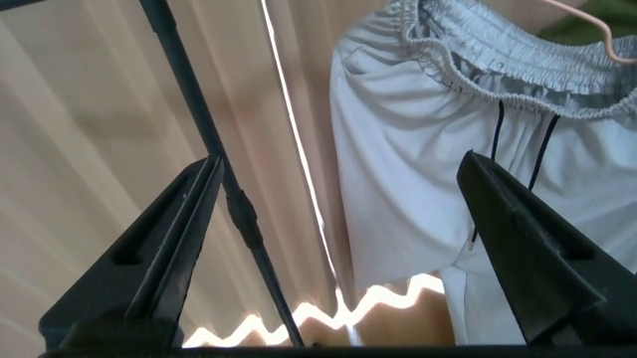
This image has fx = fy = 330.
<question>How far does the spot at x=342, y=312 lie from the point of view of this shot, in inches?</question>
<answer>47.9 inches</answer>
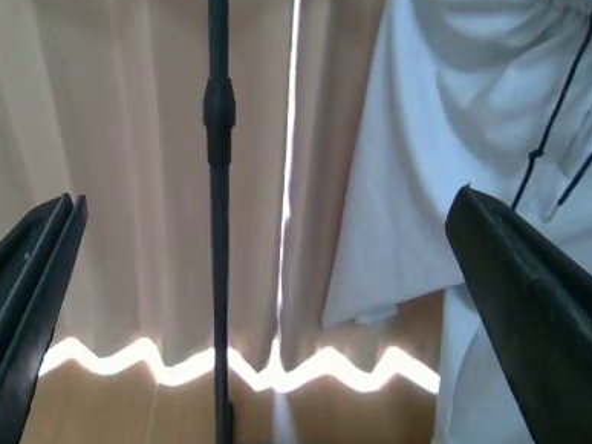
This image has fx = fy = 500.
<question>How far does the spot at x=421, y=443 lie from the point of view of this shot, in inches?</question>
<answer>45.4 inches</answer>
